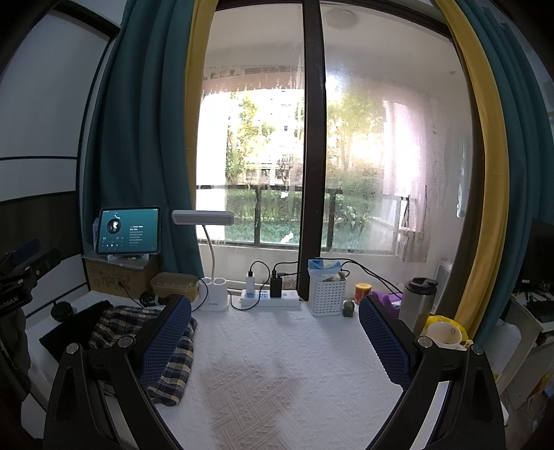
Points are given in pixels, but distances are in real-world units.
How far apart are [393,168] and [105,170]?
43.28 inches

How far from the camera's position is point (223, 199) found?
2.467ft

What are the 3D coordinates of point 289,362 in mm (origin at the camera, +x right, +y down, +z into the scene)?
(32, 281, 416)

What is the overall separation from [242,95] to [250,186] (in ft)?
1.175

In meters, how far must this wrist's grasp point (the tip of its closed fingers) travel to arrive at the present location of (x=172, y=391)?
0.338

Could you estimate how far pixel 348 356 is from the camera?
42.1cm

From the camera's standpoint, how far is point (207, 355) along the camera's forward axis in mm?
415

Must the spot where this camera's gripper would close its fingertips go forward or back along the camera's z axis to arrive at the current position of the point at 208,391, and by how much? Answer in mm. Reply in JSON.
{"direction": "forward", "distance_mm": 184}

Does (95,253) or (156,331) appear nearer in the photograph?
(156,331)

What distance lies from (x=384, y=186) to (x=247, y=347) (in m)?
0.668

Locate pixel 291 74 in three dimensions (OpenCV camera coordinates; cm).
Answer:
(6.0, -60.7, 62.9)

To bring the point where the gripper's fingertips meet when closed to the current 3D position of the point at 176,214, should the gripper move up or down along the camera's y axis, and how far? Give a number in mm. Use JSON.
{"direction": "up", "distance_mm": 90}

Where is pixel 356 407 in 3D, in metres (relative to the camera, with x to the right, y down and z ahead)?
(0.147, 0.312, 0.274)

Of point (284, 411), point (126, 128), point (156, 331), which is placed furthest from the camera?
point (126, 128)

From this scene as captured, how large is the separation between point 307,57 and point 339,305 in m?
0.857

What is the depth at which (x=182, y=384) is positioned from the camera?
11.87 inches

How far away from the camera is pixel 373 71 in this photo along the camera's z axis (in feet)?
1.839

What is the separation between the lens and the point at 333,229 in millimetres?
717

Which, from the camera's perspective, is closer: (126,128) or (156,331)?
(156,331)

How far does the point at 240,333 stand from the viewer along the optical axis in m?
0.514

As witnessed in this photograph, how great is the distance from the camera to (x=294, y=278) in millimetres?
778

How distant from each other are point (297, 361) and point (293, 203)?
515 mm

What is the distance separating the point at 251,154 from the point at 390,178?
0.504m

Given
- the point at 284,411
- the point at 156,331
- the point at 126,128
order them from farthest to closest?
the point at 126,128
the point at 284,411
the point at 156,331

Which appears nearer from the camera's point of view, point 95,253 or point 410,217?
point 95,253

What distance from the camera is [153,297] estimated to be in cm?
57.7

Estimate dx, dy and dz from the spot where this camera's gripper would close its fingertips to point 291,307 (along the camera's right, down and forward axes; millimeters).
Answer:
(49, 192, 525)
